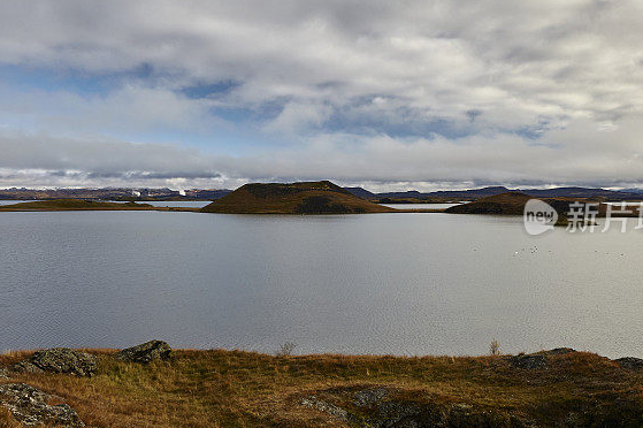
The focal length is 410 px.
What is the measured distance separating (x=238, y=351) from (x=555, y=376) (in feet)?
88.1

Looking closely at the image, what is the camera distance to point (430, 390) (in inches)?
1064

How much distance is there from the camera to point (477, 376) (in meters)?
30.8

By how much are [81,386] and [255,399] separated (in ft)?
37.4

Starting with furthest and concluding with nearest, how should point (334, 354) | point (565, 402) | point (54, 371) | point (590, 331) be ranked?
point (590, 331)
point (334, 354)
point (54, 371)
point (565, 402)

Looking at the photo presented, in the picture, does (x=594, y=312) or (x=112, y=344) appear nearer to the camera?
(x=112, y=344)

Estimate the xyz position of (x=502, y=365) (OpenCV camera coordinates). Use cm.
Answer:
(1437, 1211, 3228)

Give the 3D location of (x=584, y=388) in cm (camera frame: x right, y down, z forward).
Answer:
(1663, 1106, 2563)

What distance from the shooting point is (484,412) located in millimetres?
23466

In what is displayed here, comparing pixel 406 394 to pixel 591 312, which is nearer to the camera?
pixel 406 394

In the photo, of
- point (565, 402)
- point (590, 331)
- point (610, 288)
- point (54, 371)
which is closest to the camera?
point (565, 402)

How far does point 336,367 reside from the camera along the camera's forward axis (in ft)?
117

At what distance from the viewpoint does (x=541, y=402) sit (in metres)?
24.5

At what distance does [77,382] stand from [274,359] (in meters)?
16.2

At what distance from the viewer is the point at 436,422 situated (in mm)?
23517

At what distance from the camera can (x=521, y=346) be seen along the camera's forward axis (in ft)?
146

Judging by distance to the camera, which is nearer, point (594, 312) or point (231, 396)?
point (231, 396)

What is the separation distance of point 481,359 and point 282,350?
767 inches

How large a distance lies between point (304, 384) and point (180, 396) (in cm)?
896

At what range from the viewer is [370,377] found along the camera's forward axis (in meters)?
32.8

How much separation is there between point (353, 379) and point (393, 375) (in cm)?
344

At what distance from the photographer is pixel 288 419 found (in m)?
22.2

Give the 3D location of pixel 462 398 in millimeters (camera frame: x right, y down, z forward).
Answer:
(8777, 11518, 25133)
